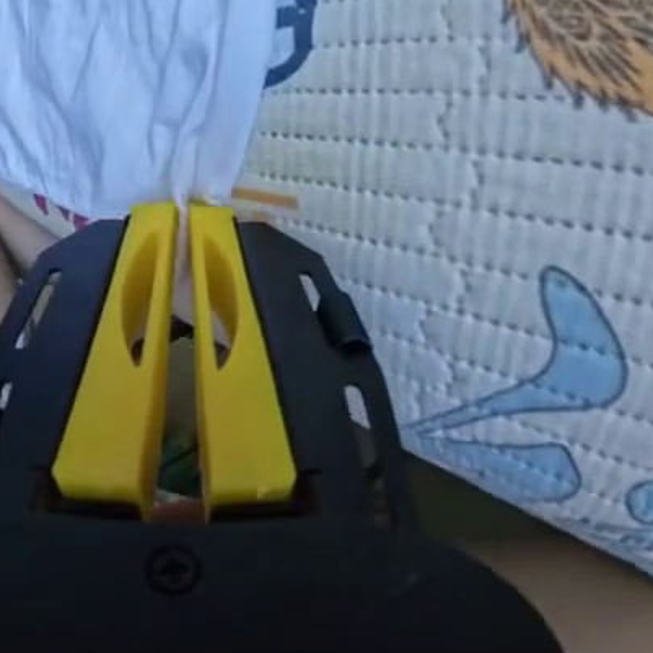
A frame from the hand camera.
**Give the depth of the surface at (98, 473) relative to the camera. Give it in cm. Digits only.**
6

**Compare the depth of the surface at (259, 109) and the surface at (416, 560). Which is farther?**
surface at (259, 109)

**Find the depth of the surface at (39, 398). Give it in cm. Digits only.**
7

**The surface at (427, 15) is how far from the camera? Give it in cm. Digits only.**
9

